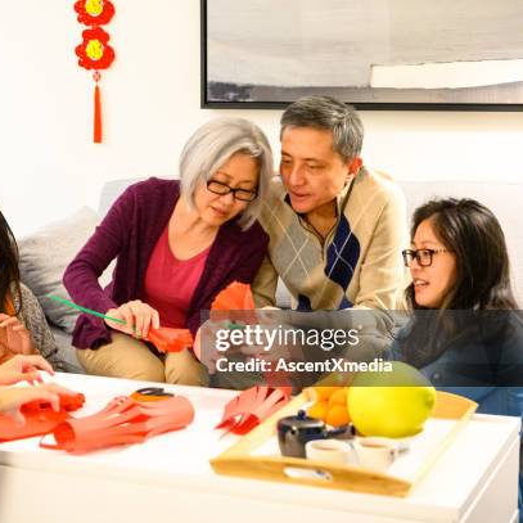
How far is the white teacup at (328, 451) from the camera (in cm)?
179.7
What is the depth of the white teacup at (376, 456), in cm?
181.2
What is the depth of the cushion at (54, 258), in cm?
357.0
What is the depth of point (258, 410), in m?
2.12
